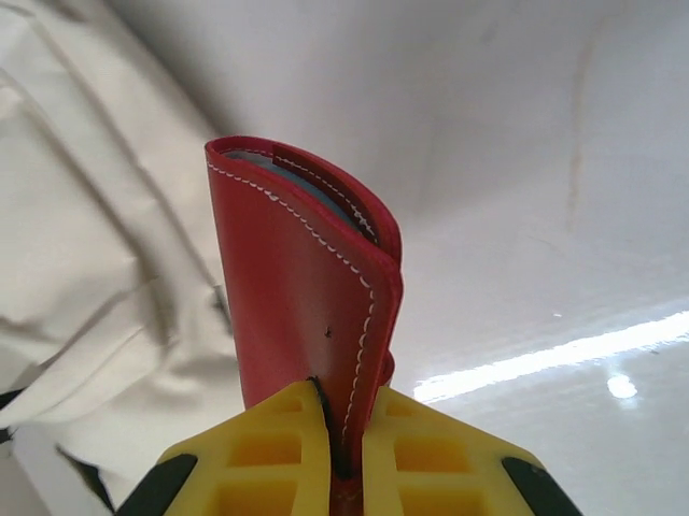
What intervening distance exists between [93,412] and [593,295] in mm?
293

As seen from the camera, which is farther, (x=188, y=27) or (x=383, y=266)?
(x=188, y=27)

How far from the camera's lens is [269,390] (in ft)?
0.391

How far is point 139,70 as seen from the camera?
20.5 centimetres

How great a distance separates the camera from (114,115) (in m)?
0.215

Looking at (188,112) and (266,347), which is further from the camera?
(188,112)

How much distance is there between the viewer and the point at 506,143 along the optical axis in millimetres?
167

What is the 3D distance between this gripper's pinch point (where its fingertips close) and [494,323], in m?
0.121

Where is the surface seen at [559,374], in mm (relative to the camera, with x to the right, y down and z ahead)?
(96, 52, 186)

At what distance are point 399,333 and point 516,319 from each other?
0.192 feet

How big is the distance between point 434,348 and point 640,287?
9.2 cm

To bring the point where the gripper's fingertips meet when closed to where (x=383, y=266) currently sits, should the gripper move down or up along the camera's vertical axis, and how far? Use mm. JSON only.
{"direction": "up", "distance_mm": 32}

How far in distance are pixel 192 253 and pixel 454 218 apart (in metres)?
0.139

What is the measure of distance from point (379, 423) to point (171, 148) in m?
0.189

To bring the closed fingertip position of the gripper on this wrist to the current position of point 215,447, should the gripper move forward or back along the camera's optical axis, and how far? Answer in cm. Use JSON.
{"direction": "back", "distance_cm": 2.8}

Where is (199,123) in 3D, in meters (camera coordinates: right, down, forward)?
(-0.071, -0.067, 0.209)

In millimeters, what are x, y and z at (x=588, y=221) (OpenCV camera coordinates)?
(95, -14, 162)

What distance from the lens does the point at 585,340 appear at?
0.578ft

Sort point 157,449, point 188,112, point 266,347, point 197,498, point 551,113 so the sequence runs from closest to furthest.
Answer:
point 197,498
point 266,347
point 551,113
point 188,112
point 157,449

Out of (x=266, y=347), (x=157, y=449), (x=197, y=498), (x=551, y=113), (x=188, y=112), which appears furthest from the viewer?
(x=157, y=449)

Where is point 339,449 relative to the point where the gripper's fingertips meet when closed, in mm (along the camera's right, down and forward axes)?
(-2, 1, -18)

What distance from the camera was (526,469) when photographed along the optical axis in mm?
60

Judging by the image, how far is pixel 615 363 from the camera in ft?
0.568

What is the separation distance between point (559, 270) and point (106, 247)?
22.7 centimetres

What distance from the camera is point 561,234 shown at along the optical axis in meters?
0.168

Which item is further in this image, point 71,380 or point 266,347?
point 71,380

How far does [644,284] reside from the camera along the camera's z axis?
159 mm
